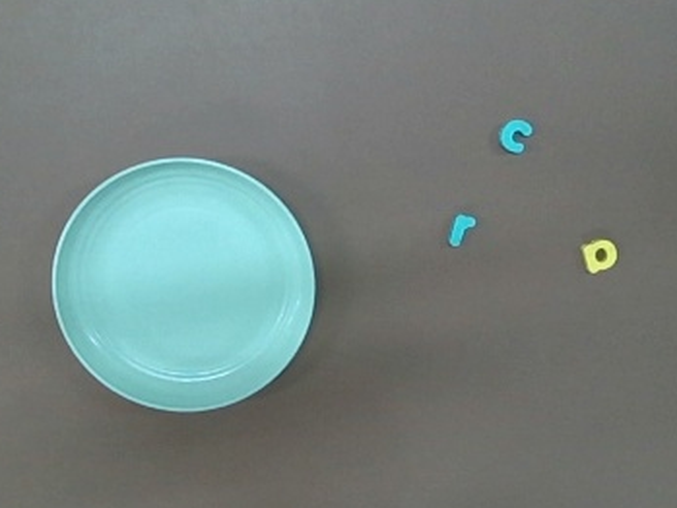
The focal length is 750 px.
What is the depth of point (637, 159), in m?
0.588
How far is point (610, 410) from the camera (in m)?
0.631
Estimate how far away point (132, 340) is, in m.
0.594
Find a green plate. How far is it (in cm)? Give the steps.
Pixel: (185, 272)
Edges: (53, 285), (315, 285)
Span in the image = 315 - 53 = 262 px
Physical span ≈ 19.8 cm
Depth = focal length × physical span / span in the image = 750 × 19.8 / 262 = 56.7 cm
